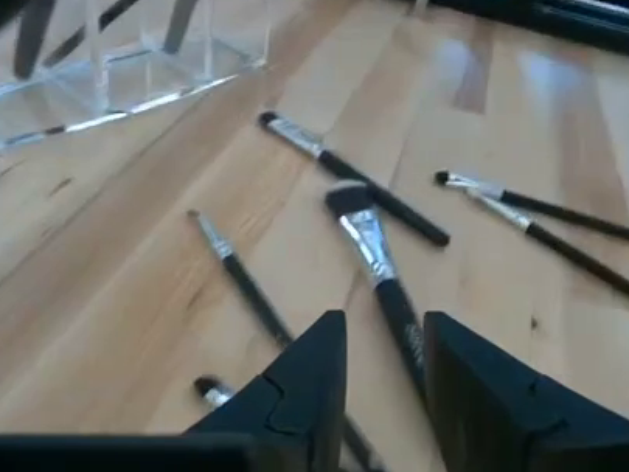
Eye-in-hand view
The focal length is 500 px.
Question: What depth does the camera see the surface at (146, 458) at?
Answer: 4 cm

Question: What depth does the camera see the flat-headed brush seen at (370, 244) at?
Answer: 22 cm

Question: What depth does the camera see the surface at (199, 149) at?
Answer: 27 cm

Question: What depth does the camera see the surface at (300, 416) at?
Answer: 6 cm

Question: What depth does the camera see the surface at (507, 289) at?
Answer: 22 cm

